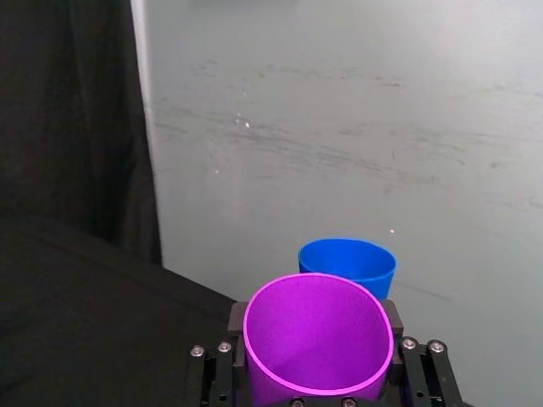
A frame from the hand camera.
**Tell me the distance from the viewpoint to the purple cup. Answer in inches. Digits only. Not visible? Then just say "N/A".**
6.7

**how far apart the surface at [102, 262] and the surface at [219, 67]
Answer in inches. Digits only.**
17.6

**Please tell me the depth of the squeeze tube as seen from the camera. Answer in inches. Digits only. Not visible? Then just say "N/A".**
N/A

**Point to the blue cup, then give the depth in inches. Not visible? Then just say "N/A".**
[347, 265], 11.3 in

